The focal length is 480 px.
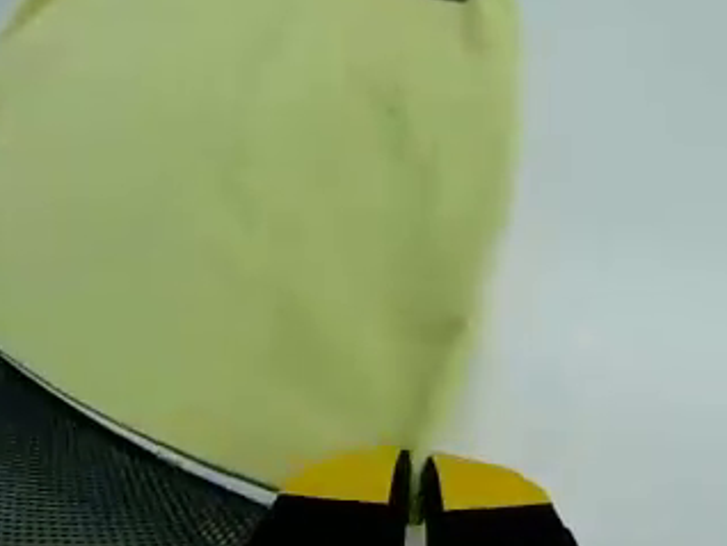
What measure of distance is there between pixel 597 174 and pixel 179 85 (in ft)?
0.61

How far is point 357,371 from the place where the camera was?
0.14 metres

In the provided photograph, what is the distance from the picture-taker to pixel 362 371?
141 mm

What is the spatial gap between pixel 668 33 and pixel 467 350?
0.18 metres

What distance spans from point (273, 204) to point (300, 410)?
2.86 inches

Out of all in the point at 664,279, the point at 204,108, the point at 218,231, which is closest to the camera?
the point at 664,279

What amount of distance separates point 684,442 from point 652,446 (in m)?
0.01

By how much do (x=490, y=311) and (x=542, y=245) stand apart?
0.03 metres

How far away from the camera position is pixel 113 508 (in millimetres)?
135

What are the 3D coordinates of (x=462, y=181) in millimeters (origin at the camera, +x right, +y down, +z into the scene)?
(34, -31, 161)

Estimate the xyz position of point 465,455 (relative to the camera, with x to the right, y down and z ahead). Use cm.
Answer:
(2.8, 5.3, 12.9)

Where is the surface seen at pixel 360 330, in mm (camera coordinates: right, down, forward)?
(-1, 18, 147)

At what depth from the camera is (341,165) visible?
171 mm

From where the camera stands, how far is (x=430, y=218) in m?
0.16

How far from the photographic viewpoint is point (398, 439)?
13.2 centimetres

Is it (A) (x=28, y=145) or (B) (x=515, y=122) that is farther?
(A) (x=28, y=145)

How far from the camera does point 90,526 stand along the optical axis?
0.429 ft

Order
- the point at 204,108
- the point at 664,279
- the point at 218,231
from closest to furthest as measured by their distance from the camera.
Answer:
the point at 664,279 → the point at 218,231 → the point at 204,108

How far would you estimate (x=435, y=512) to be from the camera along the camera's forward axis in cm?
8.7

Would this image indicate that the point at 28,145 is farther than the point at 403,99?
Yes

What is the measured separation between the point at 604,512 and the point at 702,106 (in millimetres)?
168

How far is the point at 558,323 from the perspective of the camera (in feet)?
0.46

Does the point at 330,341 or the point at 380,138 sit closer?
the point at 330,341
